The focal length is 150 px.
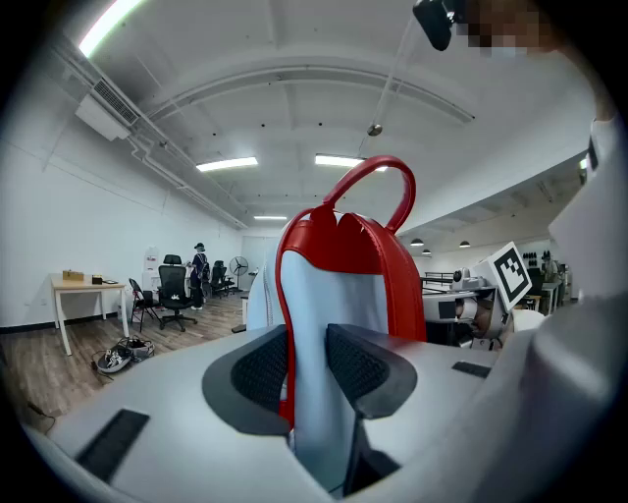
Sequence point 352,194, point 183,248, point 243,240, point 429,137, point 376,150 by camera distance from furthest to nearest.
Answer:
1. point 243,240
2. point 352,194
3. point 183,248
4. point 376,150
5. point 429,137

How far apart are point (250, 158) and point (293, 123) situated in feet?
3.562

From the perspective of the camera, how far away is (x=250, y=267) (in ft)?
19.895

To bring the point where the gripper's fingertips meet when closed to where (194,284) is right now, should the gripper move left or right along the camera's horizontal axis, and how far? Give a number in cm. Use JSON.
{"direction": "left", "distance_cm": 279.7}

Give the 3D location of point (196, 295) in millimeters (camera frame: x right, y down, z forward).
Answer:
(-2754, 1026, 2915)

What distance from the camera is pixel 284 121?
7.040 feet

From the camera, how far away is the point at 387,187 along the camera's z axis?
4.272 meters

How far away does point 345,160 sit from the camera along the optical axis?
6.837ft

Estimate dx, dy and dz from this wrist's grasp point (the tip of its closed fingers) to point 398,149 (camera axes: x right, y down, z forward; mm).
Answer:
(1876, -2297, 2486)

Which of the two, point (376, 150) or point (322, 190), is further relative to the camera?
point (322, 190)

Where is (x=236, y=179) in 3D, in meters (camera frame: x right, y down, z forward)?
(-2.365, -2.272, 4.053)

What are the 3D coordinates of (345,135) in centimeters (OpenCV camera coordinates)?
(65.2, -231.3, 244.3)

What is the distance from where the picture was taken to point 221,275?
4.322 metres

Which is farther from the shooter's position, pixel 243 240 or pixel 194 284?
pixel 243 240

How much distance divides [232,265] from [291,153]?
4.962 metres

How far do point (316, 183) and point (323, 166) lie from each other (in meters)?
0.878

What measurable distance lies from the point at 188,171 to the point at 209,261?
286.0 cm

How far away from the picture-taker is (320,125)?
2249mm

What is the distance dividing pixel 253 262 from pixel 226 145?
4.548 metres

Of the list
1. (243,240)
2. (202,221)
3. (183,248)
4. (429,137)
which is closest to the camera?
(429,137)

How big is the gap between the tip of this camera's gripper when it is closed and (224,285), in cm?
545.6

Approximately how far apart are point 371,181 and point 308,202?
255.6 centimetres

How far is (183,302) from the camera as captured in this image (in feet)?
6.659

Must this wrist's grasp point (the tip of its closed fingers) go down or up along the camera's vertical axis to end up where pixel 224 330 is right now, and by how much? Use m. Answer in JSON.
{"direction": "down", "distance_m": 1.313}

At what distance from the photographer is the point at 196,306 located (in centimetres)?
290.1

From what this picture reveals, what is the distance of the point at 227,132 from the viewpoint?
2232 millimetres

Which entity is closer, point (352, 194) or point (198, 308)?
point (198, 308)
